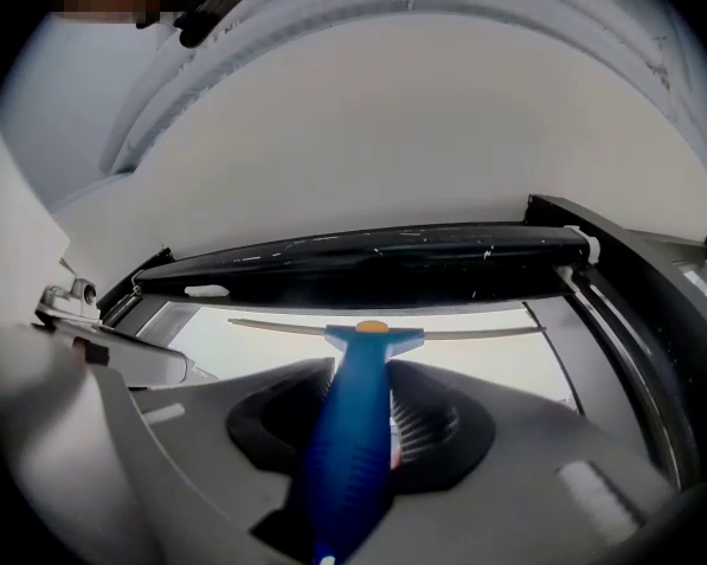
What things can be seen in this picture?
A blue T-shaped tool, a long black bar, grey and black gripper parts, a pale curved surface
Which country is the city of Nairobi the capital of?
Nairobi is the capital of Kenya.
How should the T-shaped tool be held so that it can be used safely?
Grip it firmly by its handle and keep the thin crosspiece free so it doesn't bend or snap.
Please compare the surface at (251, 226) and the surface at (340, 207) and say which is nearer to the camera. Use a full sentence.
Looking at the surface at (251, 226) and the surface at (340, 207), the camera sits closer to the surface at (340, 207).
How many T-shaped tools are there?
There is one T-shaped tool.
